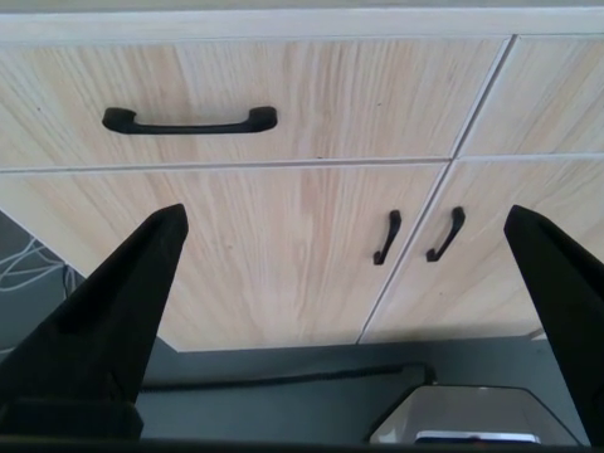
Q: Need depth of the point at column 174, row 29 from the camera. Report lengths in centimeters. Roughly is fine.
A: About 26 cm.
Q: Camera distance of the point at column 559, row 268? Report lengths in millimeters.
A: About 99 mm.
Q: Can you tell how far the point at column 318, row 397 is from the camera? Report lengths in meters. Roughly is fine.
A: About 0.99 m.
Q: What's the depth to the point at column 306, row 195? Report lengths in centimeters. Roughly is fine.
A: About 43 cm.
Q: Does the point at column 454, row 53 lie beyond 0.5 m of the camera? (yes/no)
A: No.
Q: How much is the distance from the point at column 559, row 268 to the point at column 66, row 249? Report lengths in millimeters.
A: About 534 mm.
